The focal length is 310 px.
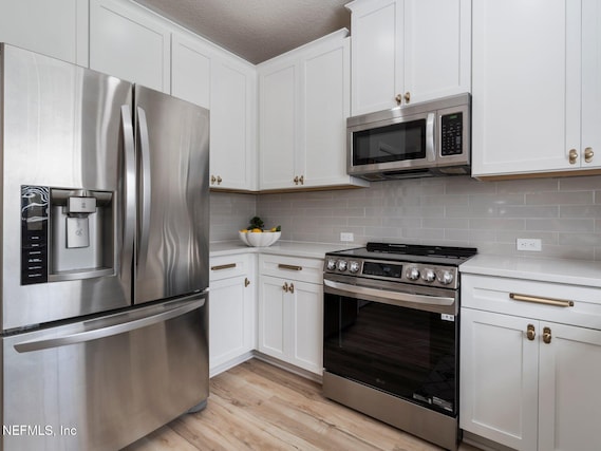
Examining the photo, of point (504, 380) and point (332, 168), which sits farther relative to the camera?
point (332, 168)

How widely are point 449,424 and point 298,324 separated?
3.48ft

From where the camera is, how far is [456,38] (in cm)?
177

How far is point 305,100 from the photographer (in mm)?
2450

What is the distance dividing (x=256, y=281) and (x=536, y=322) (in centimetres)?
179

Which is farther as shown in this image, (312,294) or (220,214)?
(220,214)

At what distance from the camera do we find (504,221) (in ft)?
6.42

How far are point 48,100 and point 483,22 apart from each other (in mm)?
2109

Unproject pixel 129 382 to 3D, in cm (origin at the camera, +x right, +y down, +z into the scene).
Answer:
(-82, 75, 149)

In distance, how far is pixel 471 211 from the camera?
207 centimetres

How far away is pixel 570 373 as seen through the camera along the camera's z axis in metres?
1.34

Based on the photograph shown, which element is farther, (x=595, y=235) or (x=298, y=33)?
(x=298, y=33)

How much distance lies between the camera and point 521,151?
5.31 feet

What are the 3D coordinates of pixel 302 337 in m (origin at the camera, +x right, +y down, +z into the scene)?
(0.01, 0.80, 2.25)

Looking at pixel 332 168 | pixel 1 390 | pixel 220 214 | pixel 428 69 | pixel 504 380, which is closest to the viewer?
pixel 1 390

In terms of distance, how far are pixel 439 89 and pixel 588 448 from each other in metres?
1.83

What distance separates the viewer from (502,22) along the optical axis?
1.64 m

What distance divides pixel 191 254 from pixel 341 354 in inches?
43.9

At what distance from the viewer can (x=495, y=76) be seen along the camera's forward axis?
167 cm

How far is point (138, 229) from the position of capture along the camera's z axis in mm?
1508

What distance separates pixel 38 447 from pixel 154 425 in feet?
1.60

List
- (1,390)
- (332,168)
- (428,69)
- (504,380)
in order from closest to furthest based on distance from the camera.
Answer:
1. (1,390)
2. (504,380)
3. (428,69)
4. (332,168)

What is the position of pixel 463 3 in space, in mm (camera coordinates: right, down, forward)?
(897, -1225, 1743)
